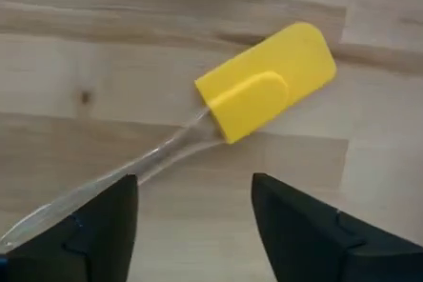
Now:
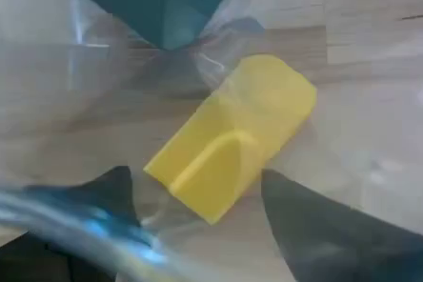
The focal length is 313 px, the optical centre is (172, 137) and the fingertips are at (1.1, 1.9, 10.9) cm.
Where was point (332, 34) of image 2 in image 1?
[349, 19]
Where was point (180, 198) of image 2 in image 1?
[216, 113]
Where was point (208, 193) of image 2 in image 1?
[240, 114]
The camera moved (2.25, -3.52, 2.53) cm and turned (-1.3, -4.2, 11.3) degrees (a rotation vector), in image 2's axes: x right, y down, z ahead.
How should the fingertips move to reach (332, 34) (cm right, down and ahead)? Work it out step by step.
In image 1: (349, 19)
Lens distortion: small
Without the rotation = (349, 19) rotated by (1.3, 4.2, -11.3) degrees = (353, -31)
Disparity in y = -31 - 34 = -65 px
Pixels from centre = -31 - 137 = -168 px
Depth = (focal length * move down - pixels from centre * move ahead) / disparity = (313 * (-3.52) - (-168) * 2.53) / (-65) = (-1101.76 - (-425.04)) / (-65) = -676.72 / (-65) = 10.4 cm
Right of the camera = (x - centre x) * depth / focal length = (332 - 172) * 10.4 / 313 = 5.3 cm
Down from the camera = (y - centre y) * depth / focal length = (34 - 137) * 10.4 / 313 = -3.4 cm
From the fingertips = (right, down, depth) - fingertips = (5.3, -3.4, 10.4) - (1.1, 1.9, 10.9) = (4.2, -5.3, -0.5) cm
Is that point where the fingertips would close? no
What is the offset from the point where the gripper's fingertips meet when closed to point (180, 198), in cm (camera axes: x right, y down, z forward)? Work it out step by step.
In image 1: (216, 113)
Lens distortion: small
Without the rotation = (216, 113) rotated by (1.3, 4.2, -11.3) degrees = (233, 95)
Disparity in y = 95 - 198 = -103 px
Pixels from centre = 95 - 137 = -42 px
Depth = (focal length * move down - pixels from centre * move ahead) / disparity = (313 * (-3.52) - (-42) * 2.53) / (-103) = (-1101.76 - (-106.26)) / (-103) = -995.5 / (-103) = 9.7 cm
Right of the camera = (x - centre x) * depth / focal length = (180 - 172) * 9.7 / 313 = 0.2 cm
Down from the camera = (y - centre y) * depth / focal length = (198 - 137) * 9.7 / 313 = 1.9 cm
From the fingertips = (right, down, depth) - fingertips = (0.2, 1.9, 9.7) - (1.1, 1.9, 10.9) = (-0.9, 0.0, -1.2) cm
Is that point where the fingertips would close? yes
